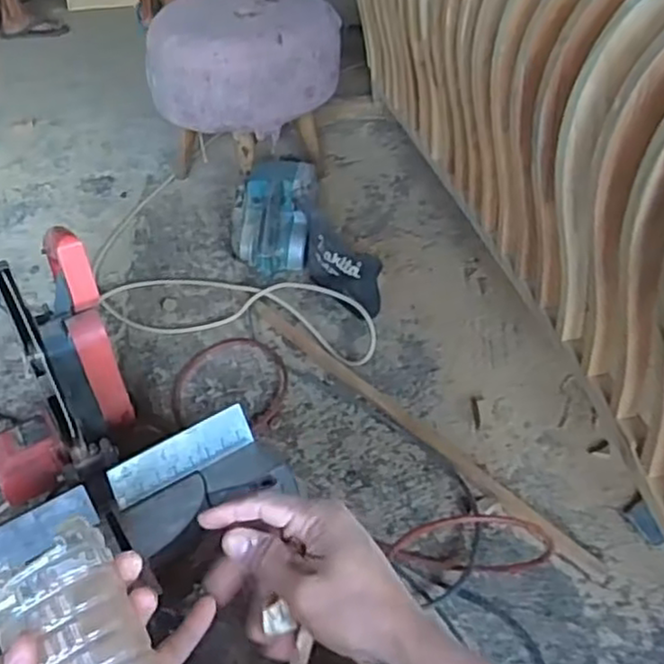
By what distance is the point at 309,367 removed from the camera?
1274 mm

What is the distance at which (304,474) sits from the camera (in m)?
1.11

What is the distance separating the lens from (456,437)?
1173 mm

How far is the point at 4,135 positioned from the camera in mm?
1801

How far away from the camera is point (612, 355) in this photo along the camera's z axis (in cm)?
89.6

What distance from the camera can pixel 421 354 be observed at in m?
1.31

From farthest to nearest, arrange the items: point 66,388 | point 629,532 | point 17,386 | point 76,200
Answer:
point 76,200 > point 17,386 > point 629,532 > point 66,388

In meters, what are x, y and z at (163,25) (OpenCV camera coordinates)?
(-0.364, -0.659, 1.442)

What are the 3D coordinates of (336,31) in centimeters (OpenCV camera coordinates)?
(0.4, -63.7, 147.8)

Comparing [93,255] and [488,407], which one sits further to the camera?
[93,255]

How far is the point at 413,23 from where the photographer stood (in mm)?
1338

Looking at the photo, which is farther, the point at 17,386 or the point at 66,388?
the point at 17,386

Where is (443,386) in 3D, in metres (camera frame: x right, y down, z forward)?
(0.185, 0.093, 1.260)

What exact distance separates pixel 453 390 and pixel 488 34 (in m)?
0.57

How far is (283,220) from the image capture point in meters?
1.46

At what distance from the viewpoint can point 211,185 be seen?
1.69 metres

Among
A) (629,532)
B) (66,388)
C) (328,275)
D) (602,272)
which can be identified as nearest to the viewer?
(602,272)

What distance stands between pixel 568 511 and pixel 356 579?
0.74 m

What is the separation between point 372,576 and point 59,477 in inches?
25.77

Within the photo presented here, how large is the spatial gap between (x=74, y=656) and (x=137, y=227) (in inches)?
53.58

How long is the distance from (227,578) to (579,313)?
64.7 centimetres

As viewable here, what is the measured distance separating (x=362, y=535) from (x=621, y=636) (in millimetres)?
660
